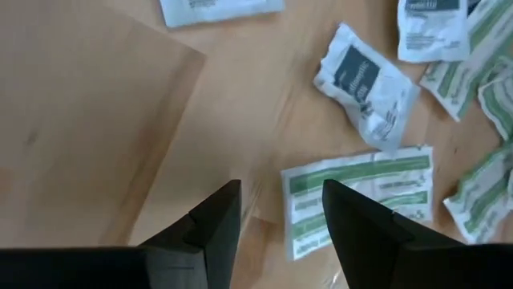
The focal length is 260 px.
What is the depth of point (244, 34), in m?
0.113
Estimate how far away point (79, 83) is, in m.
0.095
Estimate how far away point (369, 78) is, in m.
0.129
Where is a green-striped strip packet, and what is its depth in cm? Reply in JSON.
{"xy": [381, 169], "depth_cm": 13.0}
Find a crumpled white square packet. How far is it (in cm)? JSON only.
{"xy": [365, 84], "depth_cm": 12.8}
